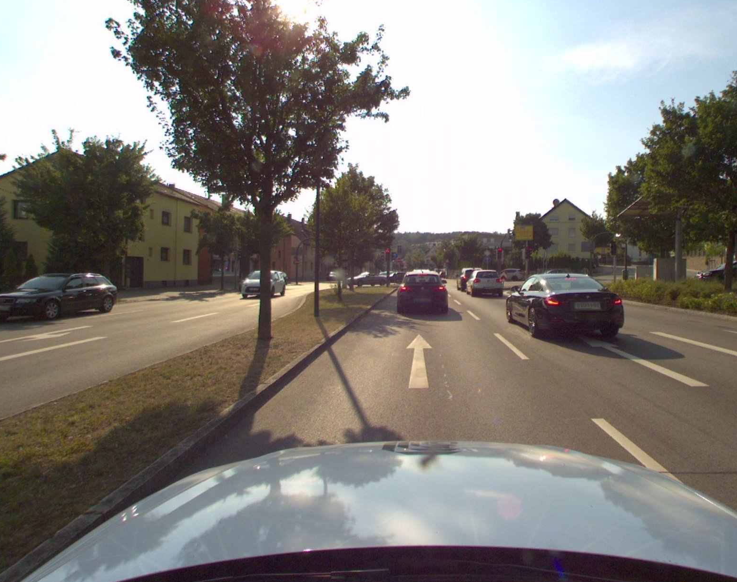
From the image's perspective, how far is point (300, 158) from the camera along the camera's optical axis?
8.43 m

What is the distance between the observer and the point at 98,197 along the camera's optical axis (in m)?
23.9

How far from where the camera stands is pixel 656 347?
8137mm

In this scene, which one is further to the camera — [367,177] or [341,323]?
[367,177]

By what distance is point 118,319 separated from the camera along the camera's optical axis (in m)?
15.7

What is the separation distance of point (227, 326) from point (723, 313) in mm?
14060

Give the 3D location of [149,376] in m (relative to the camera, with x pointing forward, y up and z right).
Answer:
(6.23, -1.06, -2.74)

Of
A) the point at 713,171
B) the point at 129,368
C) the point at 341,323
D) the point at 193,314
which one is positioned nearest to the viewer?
the point at 129,368

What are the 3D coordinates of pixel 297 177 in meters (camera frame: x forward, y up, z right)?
(8.86, 2.14, -1.31)

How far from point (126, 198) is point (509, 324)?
67.1 ft

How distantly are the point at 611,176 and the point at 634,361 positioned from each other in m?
21.4

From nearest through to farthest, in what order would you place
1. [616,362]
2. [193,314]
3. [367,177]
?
[616,362] → [193,314] → [367,177]

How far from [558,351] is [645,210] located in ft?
57.1

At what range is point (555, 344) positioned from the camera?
29.0ft

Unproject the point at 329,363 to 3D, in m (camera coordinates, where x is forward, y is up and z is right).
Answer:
(7.47, -1.13, -0.57)

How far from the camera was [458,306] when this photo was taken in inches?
718

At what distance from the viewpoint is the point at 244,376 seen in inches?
241

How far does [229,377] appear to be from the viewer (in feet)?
20.1

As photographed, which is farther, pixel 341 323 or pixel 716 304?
pixel 716 304

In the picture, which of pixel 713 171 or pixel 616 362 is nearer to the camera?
pixel 616 362

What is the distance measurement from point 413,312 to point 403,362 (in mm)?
8667

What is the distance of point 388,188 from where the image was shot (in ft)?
102

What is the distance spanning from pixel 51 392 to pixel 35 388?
369mm
